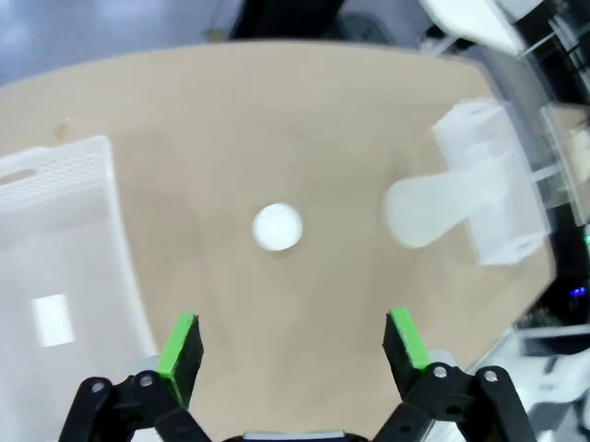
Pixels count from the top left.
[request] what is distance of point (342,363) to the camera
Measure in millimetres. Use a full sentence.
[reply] Along the camera's viewing axis, point (342,363) is 389 millimetres out.
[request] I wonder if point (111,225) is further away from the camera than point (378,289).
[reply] No
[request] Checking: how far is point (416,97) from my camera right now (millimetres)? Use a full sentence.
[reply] By my estimate, point (416,97) is 566 millimetres from the camera.
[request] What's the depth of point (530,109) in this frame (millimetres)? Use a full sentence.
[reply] The depth at point (530,109) is 2908 millimetres.
